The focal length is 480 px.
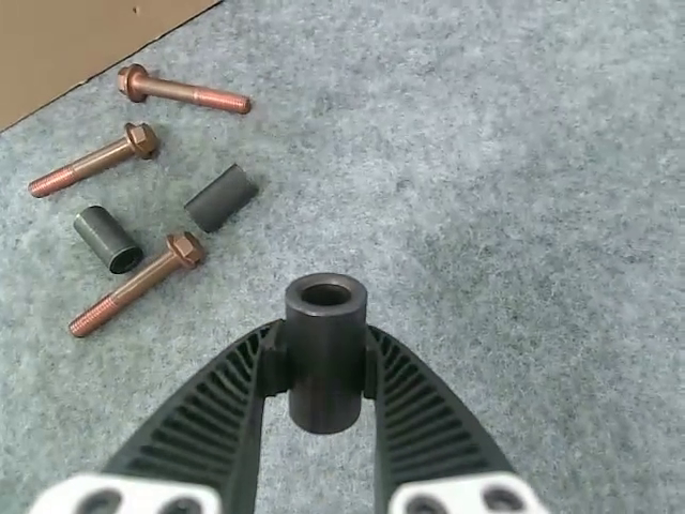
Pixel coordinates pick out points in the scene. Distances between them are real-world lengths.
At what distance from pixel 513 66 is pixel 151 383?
0.240 meters

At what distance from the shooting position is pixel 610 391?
201 mm

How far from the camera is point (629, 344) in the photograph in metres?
0.205

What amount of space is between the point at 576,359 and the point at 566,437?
0.032 metres

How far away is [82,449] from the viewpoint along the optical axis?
22.5 centimetres

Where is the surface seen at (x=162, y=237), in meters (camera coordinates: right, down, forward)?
(-0.099, -0.010, 0.252)

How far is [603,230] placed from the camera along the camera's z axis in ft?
0.724

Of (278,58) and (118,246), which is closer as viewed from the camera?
(118,246)

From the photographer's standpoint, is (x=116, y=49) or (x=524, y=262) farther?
(x=116, y=49)

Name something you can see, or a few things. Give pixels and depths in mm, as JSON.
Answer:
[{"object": "dark sleeve", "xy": [324, 321], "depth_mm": 110}]

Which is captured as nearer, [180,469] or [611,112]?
[180,469]

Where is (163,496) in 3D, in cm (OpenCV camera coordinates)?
(-2.8, 3.5, 7.2)

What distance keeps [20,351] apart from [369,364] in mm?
214

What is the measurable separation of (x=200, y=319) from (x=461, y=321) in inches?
4.91

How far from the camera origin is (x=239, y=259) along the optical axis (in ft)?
0.795

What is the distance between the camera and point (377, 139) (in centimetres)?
25.1

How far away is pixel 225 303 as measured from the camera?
23.7cm

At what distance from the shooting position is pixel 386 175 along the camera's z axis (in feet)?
0.801
